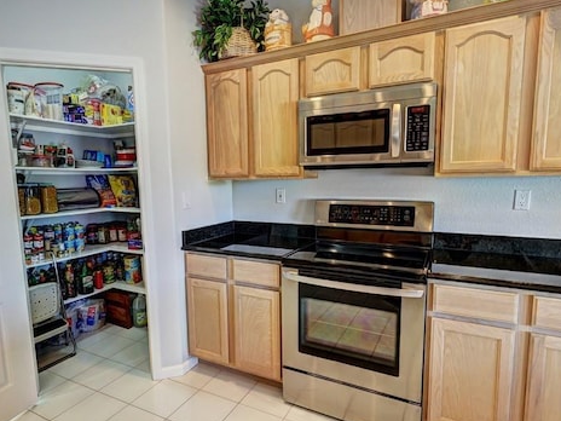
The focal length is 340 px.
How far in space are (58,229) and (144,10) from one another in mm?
1733

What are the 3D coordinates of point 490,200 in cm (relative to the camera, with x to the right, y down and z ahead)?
(121, -6, 203)

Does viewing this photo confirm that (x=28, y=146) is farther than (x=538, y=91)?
Yes

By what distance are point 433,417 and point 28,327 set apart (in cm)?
234

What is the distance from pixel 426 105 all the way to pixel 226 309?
1.71m

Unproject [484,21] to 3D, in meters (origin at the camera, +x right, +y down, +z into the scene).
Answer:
(0.99, -0.92, 1.72)

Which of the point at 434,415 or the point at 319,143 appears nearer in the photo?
the point at 434,415

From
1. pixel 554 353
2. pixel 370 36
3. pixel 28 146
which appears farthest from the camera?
pixel 28 146

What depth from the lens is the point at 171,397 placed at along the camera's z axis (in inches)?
85.0

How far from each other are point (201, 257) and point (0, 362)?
1.26m

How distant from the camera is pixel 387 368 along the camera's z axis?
1.78 meters

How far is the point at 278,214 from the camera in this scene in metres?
2.67

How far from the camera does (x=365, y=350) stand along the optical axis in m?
1.84

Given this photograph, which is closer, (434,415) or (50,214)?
(434,415)

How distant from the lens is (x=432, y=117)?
1.82m

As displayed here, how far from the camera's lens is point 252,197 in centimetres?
277

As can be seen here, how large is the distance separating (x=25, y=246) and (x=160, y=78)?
5.24ft

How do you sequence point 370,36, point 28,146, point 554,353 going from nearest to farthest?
1. point 554,353
2. point 370,36
3. point 28,146

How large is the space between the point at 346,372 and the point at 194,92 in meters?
2.06

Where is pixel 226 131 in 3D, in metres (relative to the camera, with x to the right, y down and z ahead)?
(-0.39, -0.57, 2.46)

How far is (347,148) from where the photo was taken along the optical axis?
2040 mm

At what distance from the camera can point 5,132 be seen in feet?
6.16

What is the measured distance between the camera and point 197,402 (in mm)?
2116
